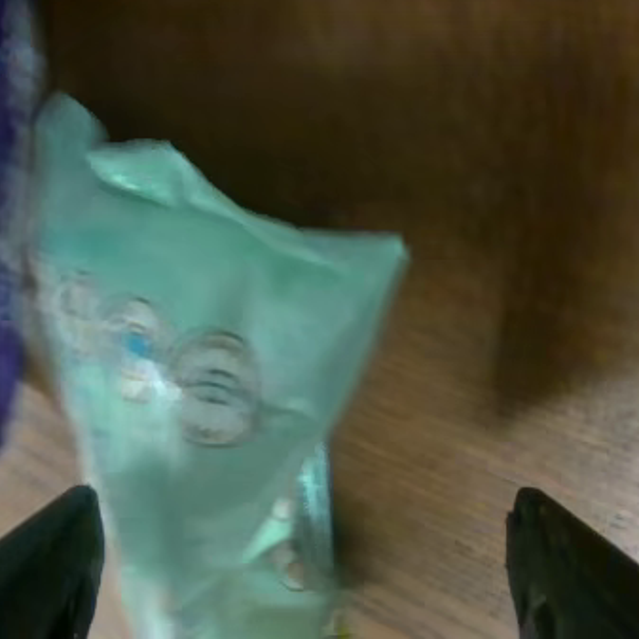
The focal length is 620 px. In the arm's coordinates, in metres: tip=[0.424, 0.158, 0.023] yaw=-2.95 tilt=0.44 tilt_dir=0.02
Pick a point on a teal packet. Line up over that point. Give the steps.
Teal packet: pixel (213, 306)
Going straight down, the gripper lands at: (364, 422)
Error right in the image ≈ -0.018 m
Error up in the image ≈ 0.030 m
Image right, in the arm's axes = (cos(yaw), sin(yaw)) = (cos(-2.95), sin(-2.95)) = (-0.982, -0.190)
Image up, in the arm's axes = (-sin(yaw), cos(yaw)) = (0.190, -0.982)
Move = error right × image right + error up × image up = -0.018 × (-0.982, -0.190) + 0.030 × (0.190, -0.982) = (0.023, -0.026) m
Goal = tip + move = (0.424, 0.158) + (0.023, -0.026) = (0.447, 0.132) m
Distance to move = √(0.023² + (-0.026)²) = 0.035 m
Lined up already (within 0.02 m)? 0.035 ≥ 0.02, so no
